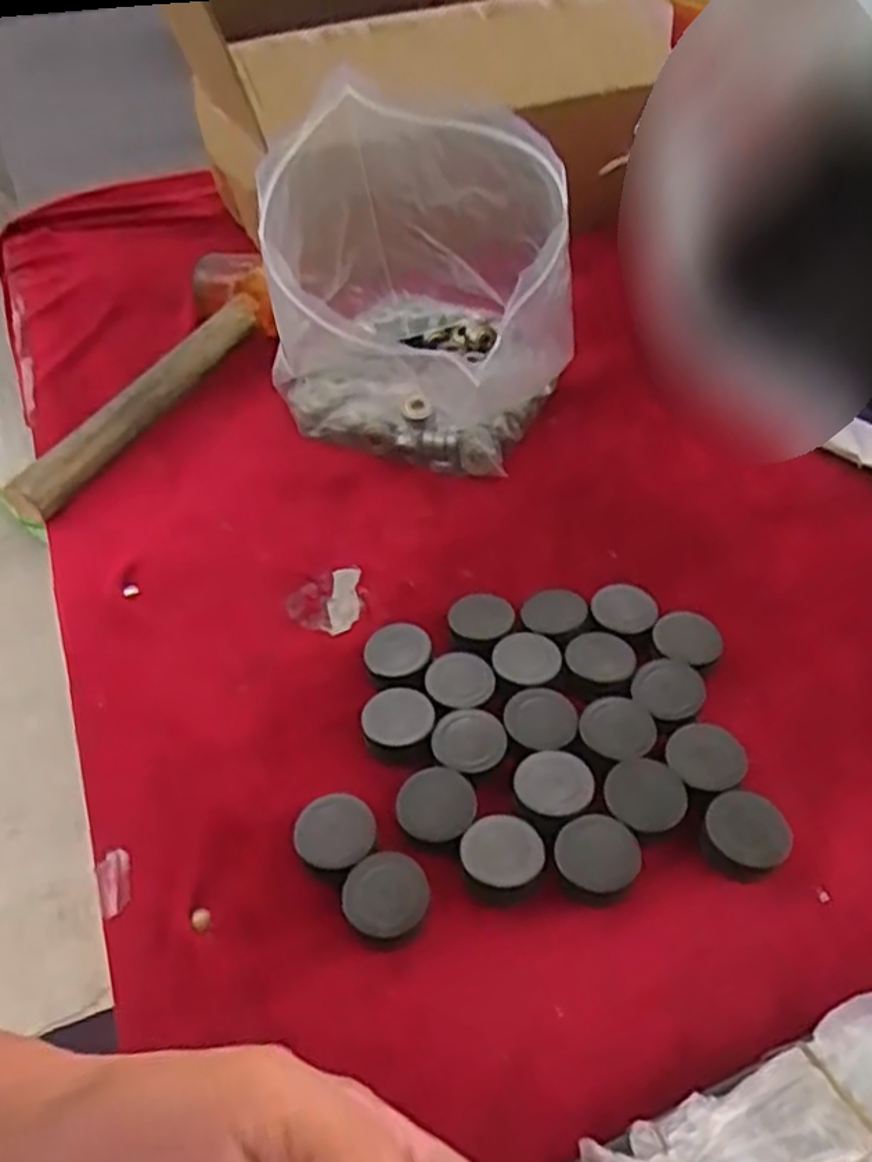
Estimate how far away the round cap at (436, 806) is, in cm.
35.3
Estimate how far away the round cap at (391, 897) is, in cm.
32.9
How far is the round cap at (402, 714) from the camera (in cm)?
38.4
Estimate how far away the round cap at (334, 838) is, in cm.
34.5
